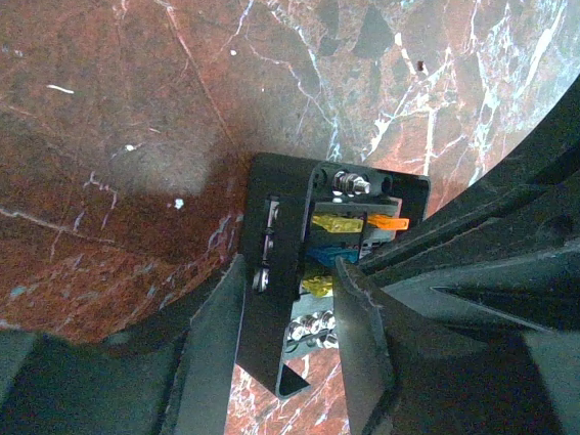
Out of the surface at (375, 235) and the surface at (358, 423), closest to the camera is the surface at (358, 423).
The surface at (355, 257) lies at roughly 16.3cm from the camera.
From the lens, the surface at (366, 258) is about 15.0cm away.
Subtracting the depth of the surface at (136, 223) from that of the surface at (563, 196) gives -2.7cm.
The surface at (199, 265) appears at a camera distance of 14.6cm.
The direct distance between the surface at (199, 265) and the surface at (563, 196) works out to 11.4cm.
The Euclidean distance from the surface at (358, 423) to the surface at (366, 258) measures 6.2cm.
